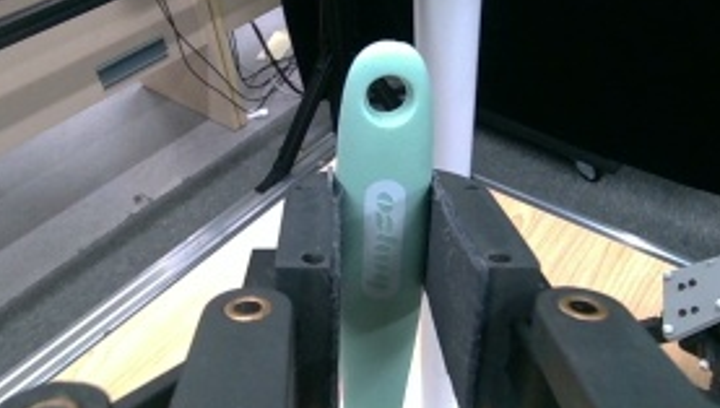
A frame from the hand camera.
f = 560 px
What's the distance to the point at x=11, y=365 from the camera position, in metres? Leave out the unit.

1.204

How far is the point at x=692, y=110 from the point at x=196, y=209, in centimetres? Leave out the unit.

122.0

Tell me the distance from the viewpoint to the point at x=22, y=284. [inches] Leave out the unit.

54.0

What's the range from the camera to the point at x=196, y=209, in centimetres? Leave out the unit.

154.3

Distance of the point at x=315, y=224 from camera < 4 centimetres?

Nope.

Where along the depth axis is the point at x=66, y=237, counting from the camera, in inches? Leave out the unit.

58.4

